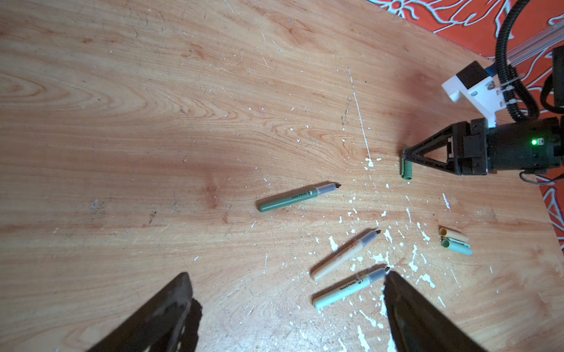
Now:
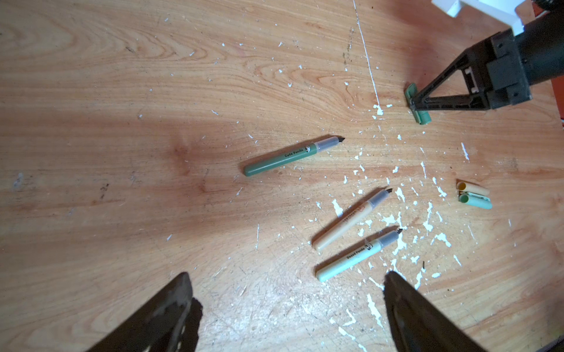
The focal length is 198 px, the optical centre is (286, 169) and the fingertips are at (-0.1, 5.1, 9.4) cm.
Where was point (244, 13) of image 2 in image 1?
[267, 86]
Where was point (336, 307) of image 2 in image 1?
[329, 335]
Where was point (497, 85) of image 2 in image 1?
[466, 154]
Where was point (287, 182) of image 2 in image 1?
[292, 219]
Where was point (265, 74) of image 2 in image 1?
[279, 131]
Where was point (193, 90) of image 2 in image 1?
[225, 142]
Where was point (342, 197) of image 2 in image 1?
[337, 234]
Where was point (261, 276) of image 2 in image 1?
[266, 299]
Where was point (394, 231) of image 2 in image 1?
[382, 269]
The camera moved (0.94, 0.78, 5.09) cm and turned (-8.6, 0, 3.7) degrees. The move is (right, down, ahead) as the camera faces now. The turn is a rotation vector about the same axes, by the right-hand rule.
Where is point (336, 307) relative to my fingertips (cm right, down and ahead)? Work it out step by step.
Match in image 1: (329, 335)
Lens distortion: small, but non-square pixels can throw off triangulation
Depth ≈ 20.7 cm
Right of the camera ≈ 5.2 cm
Down from the camera ≈ 13.5 cm
Offset = (right, down, depth) − fingertips = (5.2, 13.5, 20.7) − (-0.1, 5.1, 9.4) = (5.3, 8.4, 11.3) cm
Between the fingers? no
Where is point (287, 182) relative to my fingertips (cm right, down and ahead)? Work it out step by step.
Match in image 1: (292, 219)
Lens distortion: small
Without the rotation = (292, 219) rotated by (8.6, 0, -3.7) degrees = (294, 188)
Disparity in x = 294 − 287 = 7 px, too small to triangulate
Depth ≈ 20.9 cm
Right of the camera = (x − centre x) × depth / focal length = (287 − 286) × 20.9 / 198 = 0.1 cm
Down from the camera = (y − centre y) × depth / focal length = (182 − 169) × 20.9 / 198 = 1.4 cm
Offset = (right, down, depth) − fingertips = (0.1, 1.4, 20.9) − (-0.1, 5.1, 9.4) = (0.2, -3.7, 11.5) cm
Between the fingers? no
